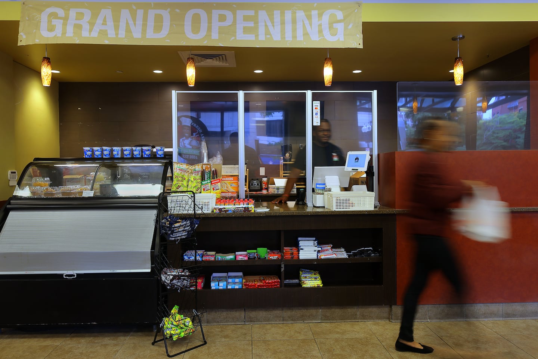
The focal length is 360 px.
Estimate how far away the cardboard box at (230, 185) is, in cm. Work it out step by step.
Edges: (220, 184), (238, 184)
True size ~ 19.3 cm
Size in the image = 238 - 220 = 18 px
Distance from the camera = focal length * true size / size in the image = 360 * 19.3 / 18 = 386.0 cm
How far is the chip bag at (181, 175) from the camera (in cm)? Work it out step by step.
Edges: (182, 162), (180, 191)
True size ~ 27.3 cm
Size in the image = sqrt((182 - 180)**2 + (191 - 162)**2) = 29 px
Distance from the camera = focal length * true size / size in the image = 360 * 27.3 / 29 = 338.9 cm
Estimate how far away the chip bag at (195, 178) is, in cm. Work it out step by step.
Edges: (198, 163), (194, 192)
True size ~ 28.3 cm
Size in the image = sqrt((198 - 194)**2 + (192 - 163)**2) = 29 px
Distance from the camera = focal length * true size / size in the image = 360 * 28.3 / 29 = 351.3 cm
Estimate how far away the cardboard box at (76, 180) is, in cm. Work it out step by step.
Edges: (63, 180), (86, 180)
True size ~ 21.6 cm
Size in the image = 86 - 63 = 23 px
Distance from the camera = focal length * true size / size in the image = 360 * 21.6 / 23 = 338.1 cm
